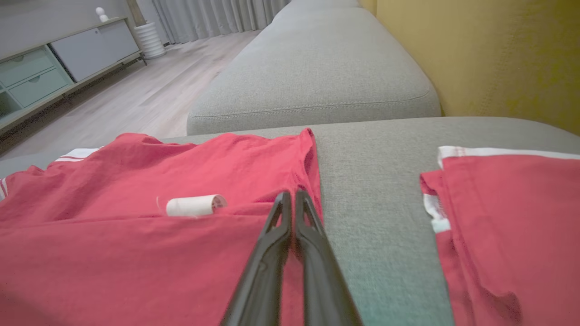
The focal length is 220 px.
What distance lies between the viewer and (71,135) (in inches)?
55.94

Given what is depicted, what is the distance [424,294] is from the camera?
0.429 ft

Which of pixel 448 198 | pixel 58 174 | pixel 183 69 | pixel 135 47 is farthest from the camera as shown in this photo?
pixel 135 47

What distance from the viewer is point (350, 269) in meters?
0.147

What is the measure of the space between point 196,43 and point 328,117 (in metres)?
3.438

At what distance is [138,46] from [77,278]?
3163 millimetres

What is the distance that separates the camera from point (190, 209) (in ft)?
0.559

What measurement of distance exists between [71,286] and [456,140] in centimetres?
36.8

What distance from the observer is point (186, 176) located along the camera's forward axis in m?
0.233

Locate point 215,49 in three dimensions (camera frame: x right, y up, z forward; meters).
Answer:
(-0.863, 1.516, 2.539)

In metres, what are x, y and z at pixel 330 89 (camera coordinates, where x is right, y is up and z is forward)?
(0.079, 0.180, 0.436)

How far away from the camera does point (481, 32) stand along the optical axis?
13.00 inches

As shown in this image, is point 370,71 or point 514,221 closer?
point 514,221

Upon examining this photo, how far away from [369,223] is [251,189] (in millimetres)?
103

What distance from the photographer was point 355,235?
164 millimetres

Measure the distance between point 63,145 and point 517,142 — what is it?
1978mm

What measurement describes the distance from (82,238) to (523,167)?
319 mm

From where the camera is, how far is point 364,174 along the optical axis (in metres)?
0.212

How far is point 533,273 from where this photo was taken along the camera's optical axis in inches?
3.93

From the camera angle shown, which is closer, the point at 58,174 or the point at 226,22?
the point at 58,174

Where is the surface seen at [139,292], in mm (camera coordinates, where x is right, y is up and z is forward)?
(-98, -73, 142)

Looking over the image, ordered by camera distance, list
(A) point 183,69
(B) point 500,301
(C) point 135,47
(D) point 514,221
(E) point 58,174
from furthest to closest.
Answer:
(C) point 135,47 → (A) point 183,69 → (E) point 58,174 → (D) point 514,221 → (B) point 500,301

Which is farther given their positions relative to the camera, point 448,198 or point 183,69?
point 183,69
